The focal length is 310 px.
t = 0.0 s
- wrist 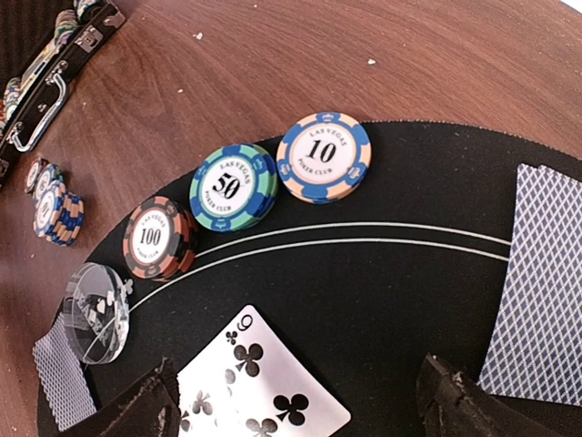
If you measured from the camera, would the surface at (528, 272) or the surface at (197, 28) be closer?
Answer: The surface at (528, 272) is in front.
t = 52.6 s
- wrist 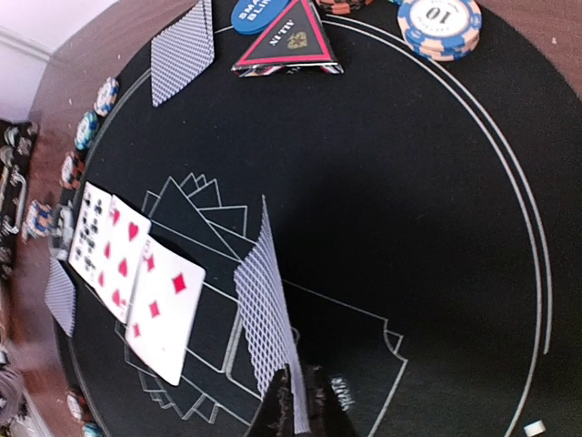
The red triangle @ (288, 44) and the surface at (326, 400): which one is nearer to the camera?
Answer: The surface at (326, 400), I think.
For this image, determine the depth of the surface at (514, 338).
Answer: It's roughly 9 cm from the lens.
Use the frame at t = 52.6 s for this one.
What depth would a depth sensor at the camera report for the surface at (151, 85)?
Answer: I'd say 22 cm.
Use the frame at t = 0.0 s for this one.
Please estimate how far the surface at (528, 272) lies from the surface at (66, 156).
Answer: 33 cm or so.
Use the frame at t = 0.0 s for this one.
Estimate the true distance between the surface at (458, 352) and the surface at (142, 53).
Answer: I get 30 cm.
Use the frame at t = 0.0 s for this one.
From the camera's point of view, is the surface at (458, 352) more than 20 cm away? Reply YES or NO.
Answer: NO
